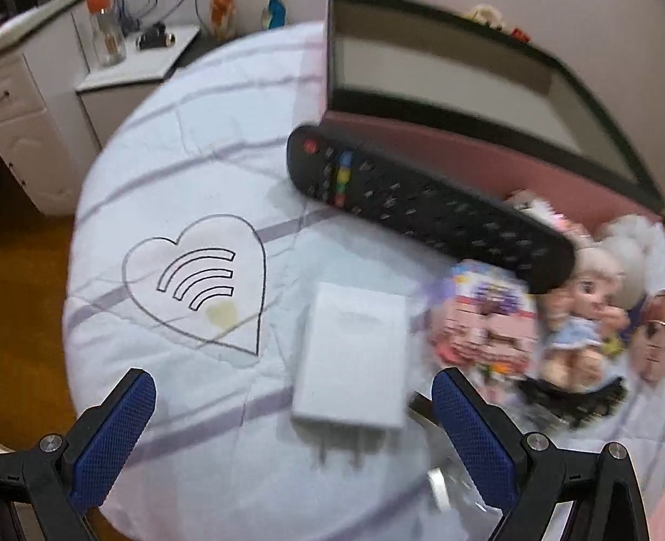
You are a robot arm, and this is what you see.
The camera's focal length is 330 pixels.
Query: Verify: the spot at column 155, row 39 has smaller depth from the camera than the small doll at column 575, row 319. (Y/N)
Result: N.
Query: Could you estimate how far the colourful packet at column 488, row 325 is from the camera in centimeters? No need to be exact.
Result: 12 centimeters.
Query: Checking: how far is the white charger at column 353, row 368 from the black remote at column 423, row 201 in centimeters? No need to be exact.
Result: Close to 8 centimeters.
Query: In three-dimensional space, how far apart are the colourful packet at column 488, row 325 and the spot at column 249, row 408 in centimeters? No need to be exact.
Result: Close to 10 centimeters.
